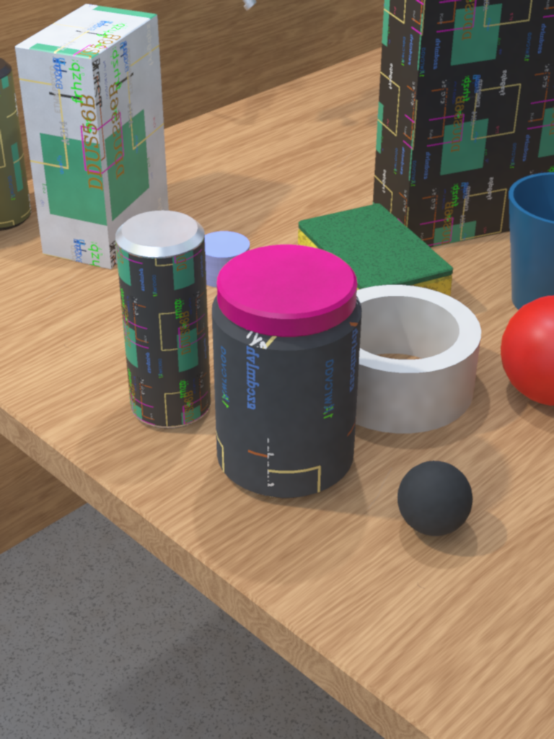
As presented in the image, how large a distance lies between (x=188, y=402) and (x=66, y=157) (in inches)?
9.60

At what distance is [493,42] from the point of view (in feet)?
2.760

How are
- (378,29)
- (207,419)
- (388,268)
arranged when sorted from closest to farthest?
1. (207,419)
2. (388,268)
3. (378,29)

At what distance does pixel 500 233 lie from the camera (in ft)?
3.109

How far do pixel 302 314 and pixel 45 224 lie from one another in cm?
36.2

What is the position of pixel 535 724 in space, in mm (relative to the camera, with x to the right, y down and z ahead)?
(125, 172, 552)

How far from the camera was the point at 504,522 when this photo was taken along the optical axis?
66.6 centimetres

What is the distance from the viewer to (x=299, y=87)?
47.31 inches

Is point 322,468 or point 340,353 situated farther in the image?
point 322,468

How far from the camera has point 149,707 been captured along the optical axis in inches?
54.73

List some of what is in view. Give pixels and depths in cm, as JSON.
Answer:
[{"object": "can", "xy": [164, 317], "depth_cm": 68.1}]

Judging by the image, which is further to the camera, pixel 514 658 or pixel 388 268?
pixel 388 268

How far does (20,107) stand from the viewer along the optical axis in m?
1.309

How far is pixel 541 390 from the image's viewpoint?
0.729 m

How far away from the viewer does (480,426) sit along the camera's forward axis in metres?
0.739

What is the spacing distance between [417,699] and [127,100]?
0.504 meters

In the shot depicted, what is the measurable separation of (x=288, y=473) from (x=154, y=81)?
0.381 m

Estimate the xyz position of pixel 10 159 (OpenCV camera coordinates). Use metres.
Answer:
(-0.214, -0.168, 0.916)
